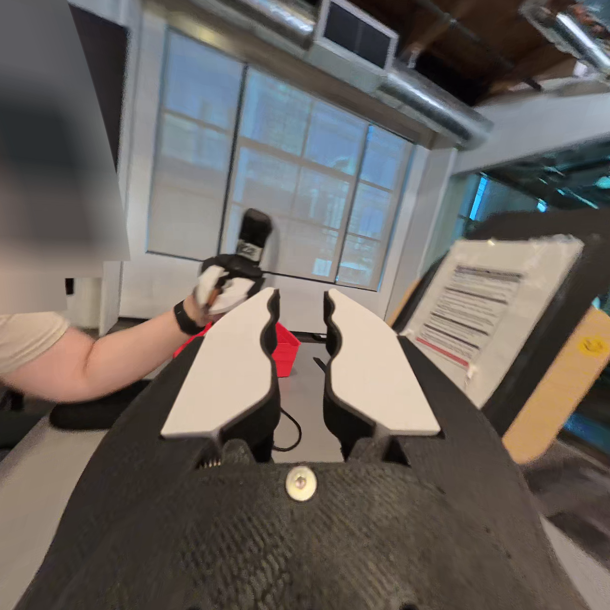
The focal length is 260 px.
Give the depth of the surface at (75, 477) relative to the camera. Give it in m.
The depth is 0.327 m.
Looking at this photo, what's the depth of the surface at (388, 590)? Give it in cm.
The camera is 3.8 cm from the surface at (388, 590).
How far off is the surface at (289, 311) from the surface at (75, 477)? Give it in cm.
approx 301.9 cm
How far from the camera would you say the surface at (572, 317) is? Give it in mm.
Around 329 mm.
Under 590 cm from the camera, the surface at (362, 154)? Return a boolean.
true
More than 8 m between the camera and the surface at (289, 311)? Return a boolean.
false
